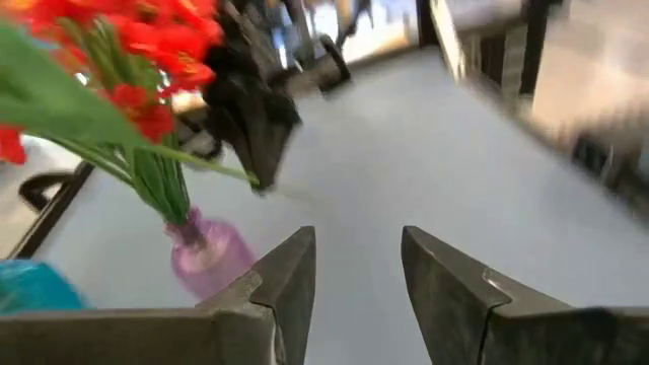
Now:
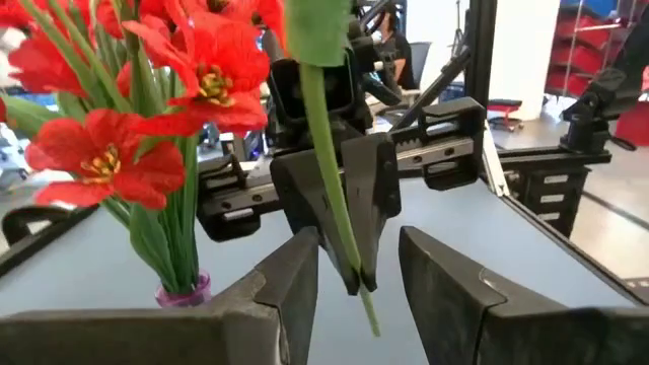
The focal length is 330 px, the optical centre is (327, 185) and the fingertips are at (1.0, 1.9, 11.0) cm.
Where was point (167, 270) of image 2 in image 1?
[164, 203]
